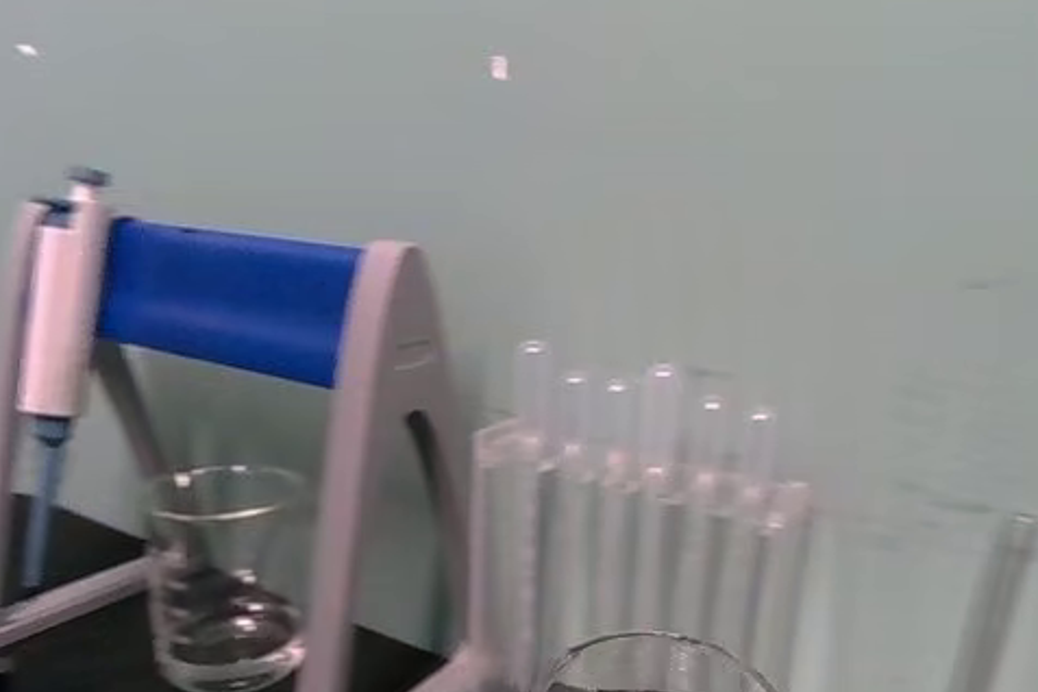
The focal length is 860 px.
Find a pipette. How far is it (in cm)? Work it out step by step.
Location: (68, 257)
Endpoints: (24, 583), (82, 169)
Size in the image = sqrt((82 - 24)**2 + (583 - 169)**2) = 418 px
Physical size ~ 22.9 cm
Depth = focal length * physical size / size in the image = 860 * 22.9 / 418 = 47.1 cm
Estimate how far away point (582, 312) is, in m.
0.446
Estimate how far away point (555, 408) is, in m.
0.408
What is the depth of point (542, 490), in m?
0.441
